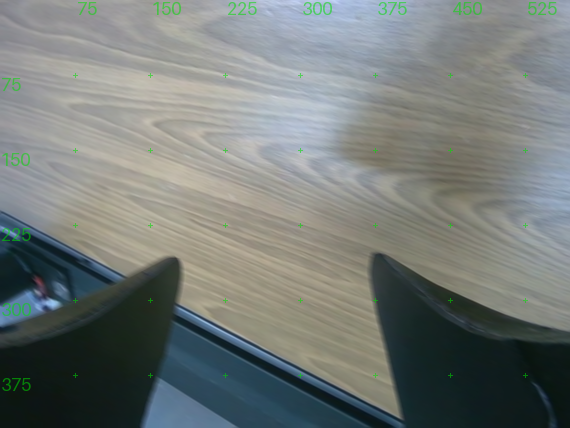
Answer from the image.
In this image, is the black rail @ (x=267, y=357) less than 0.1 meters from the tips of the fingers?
No.
